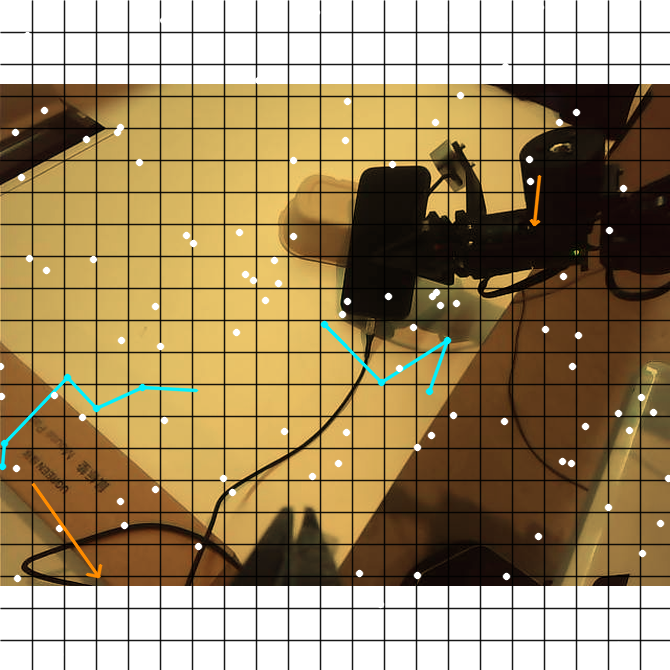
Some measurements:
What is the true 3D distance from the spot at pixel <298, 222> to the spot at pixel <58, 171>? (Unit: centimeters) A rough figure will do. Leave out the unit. 31
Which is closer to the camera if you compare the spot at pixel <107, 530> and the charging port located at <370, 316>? spot at pixel <107, 530>
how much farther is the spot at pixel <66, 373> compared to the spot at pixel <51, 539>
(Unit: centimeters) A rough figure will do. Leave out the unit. 7
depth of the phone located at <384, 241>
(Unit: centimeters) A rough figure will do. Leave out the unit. 52
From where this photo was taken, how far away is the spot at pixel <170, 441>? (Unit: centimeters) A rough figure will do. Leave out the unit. 44
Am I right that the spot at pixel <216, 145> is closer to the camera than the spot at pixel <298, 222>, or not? no
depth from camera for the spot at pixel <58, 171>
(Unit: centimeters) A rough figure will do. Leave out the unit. 59
